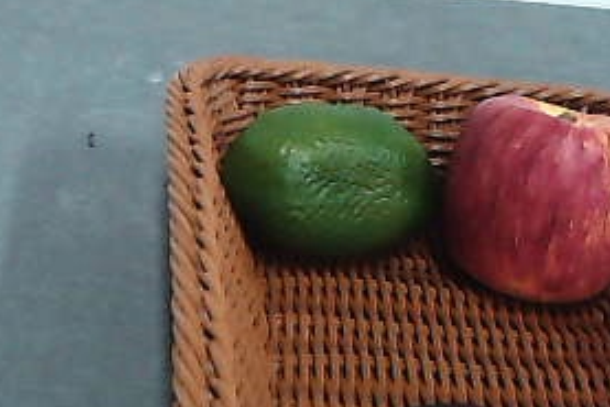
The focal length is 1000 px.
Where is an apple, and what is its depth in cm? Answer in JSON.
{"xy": [551, 183], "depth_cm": 33.4}
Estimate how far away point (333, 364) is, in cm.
32.7
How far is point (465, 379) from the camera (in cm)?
33.4
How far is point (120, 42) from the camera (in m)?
0.585
